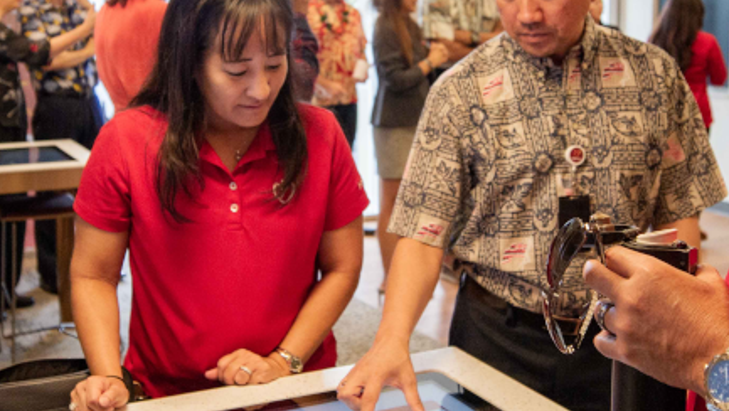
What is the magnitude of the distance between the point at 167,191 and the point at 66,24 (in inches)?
150

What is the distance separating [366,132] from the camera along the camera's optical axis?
7.82 meters

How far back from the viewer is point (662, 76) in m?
1.95

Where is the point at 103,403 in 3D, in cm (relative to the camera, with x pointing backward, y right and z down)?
(-145, -38, 29)

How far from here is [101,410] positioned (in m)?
1.46

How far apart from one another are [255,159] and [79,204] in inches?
12.6

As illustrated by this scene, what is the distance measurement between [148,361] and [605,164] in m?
0.93

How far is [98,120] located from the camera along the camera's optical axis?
550cm

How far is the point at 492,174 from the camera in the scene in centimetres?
189

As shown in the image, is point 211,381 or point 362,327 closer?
point 211,381

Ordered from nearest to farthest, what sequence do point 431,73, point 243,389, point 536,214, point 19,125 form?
point 243,389
point 536,214
point 19,125
point 431,73

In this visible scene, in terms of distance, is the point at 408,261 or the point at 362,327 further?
the point at 362,327

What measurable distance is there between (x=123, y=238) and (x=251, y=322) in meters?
0.28

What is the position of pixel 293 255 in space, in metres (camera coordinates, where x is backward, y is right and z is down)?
(-1.81, -0.13, 0.09)

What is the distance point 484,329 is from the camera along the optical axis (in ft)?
6.62

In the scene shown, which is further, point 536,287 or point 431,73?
point 431,73

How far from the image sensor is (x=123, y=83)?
13.6 feet

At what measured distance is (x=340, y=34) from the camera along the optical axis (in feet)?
19.3

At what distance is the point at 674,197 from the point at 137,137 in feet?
3.44

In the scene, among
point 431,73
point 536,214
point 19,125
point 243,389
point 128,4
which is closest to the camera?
point 243,389

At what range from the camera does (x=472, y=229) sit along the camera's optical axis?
194 cm

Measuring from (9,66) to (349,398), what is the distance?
397 centimetres

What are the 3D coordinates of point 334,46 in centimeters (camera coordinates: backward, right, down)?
(-583, -18, -95)
